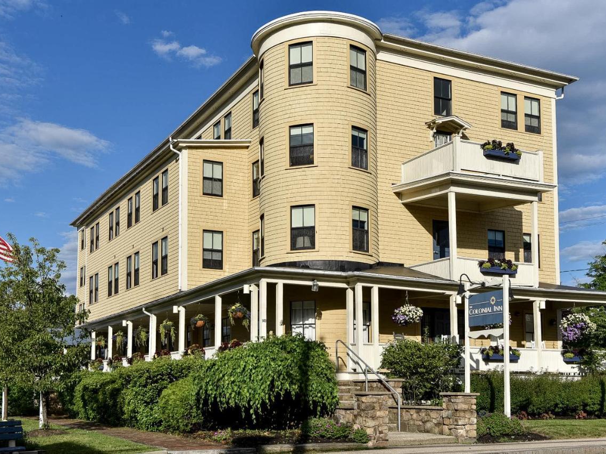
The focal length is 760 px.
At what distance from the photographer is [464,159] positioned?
93.4 ft

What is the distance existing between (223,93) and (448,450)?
2259 centimetres

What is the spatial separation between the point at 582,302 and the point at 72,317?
66.4ft

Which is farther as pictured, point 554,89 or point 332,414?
point 554,89

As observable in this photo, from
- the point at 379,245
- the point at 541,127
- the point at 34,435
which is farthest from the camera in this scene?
the point at 541,127

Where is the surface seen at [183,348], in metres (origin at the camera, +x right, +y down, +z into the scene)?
(-4.60, 4.67, 29.35)

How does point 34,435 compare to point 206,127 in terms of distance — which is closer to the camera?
point 34,435

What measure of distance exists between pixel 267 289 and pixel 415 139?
9075mm

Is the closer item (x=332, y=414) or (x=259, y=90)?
(x=332, y=414)

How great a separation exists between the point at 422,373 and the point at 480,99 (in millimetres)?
14500

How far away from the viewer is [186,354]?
28320mm

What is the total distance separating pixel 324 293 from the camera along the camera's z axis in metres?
27.6

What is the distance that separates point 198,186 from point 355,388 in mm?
12589

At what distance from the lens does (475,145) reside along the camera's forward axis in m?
29.0

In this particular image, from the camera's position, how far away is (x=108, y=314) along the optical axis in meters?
43.2

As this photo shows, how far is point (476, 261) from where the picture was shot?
1118 inches

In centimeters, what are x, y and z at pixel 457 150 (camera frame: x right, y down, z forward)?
(570, -282, 2817)

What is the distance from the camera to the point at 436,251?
31.1 meters

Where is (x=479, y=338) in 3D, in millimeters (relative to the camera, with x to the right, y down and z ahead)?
(6887, 4366, 29714)

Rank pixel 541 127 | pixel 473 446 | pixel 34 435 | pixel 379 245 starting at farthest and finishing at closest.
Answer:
1. pixel 541 127
2. pixel 379 245
3. pixel 34 435
4. pixel 473 446

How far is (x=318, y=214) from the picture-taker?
2770 centimetres

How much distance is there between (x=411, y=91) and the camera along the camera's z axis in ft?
103

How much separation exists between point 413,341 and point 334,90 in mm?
10004
